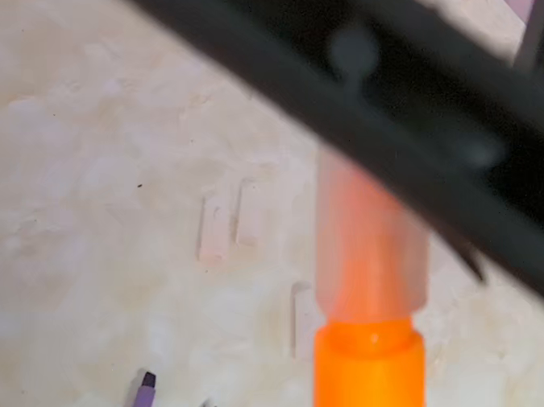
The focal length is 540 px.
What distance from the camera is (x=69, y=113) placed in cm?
33.6

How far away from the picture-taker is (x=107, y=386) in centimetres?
27.3

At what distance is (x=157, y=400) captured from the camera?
276 mm

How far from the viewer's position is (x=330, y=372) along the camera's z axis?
0.07m

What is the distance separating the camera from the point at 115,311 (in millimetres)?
291

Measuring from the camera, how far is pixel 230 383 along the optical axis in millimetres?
290

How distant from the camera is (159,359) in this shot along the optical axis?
28.5 cm

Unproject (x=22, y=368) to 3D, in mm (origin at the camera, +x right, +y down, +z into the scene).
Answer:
(-107, 68, 267)

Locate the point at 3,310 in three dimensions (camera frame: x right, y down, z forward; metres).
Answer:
(-0.119, 0.045, 0.276)

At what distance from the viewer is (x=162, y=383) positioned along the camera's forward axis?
0.28 metres

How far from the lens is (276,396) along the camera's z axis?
29.3 cm
